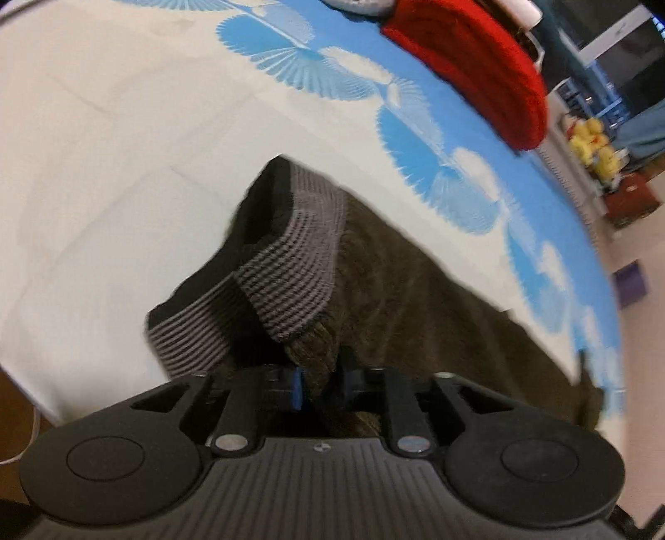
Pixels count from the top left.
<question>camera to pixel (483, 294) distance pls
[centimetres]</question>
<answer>37.2</answer>
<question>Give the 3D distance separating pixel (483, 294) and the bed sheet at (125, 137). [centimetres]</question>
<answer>43.7</answer>
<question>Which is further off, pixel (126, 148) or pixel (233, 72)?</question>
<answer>pixel (233, 72)</answer>
